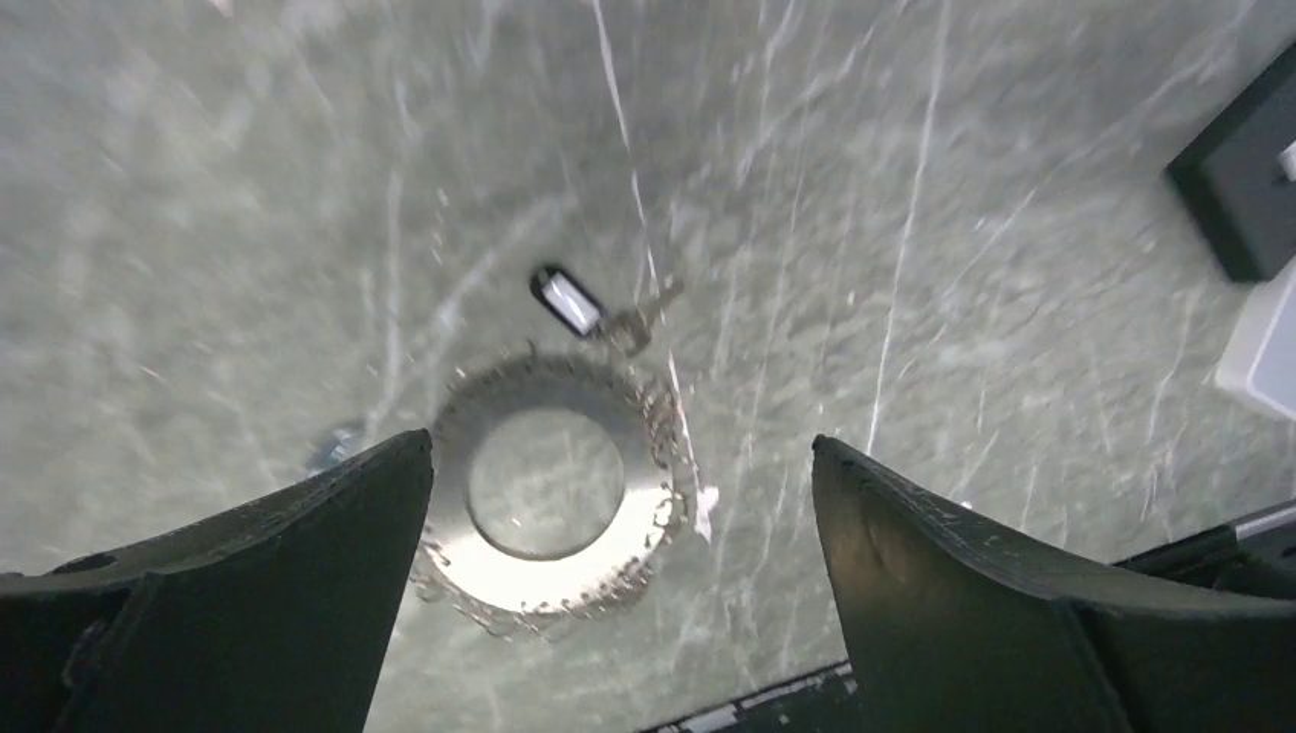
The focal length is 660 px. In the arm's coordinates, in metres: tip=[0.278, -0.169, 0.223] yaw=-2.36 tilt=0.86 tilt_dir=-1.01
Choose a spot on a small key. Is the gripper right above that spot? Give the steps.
Small key: pixel (627, 329)
Where the gripper would land: (539, 382)
Offset right in the image ≈ 0.049 m
Offset up in the image ≈ 0.029 m
Image right, in the arm's axes = (cos(yaw), sin(yaw)) = (cos(-2.36), sin(-2.36)) = (-0.710, -0.704)
Image up, in the arm's axes = (-sin(yaw), cos(yaw)) = (0.704, -0.710)
Move = offset right · image right + offset up · image up = 0.049 · (-0.710, -0.704) + 0.029 · (0.704, -0.710) = (-0.014, -0.055) m
New position = tip + move = (0.278, -0.169) + (-0.014, -0.055) = (0.264, -0.224) m
Distance to move = √((-0.014)² + (-0.055)²) = 0.057 m
Lined up (within 0.02 m)? 0.057 ≥ 0.02, so no
